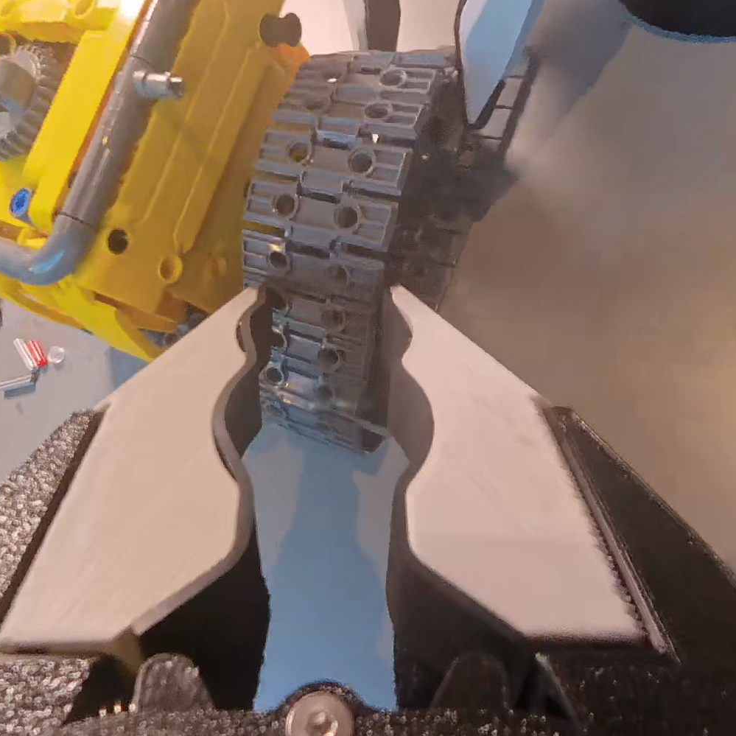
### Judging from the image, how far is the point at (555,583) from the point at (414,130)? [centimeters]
roughly 10.6 centimeters

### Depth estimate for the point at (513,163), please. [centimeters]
roughly 20.9 centimeters

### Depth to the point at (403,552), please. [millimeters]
roughly 75 millimeters

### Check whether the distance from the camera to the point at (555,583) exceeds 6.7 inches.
no

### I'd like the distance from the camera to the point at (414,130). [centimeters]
roughly 13.8 centimeters

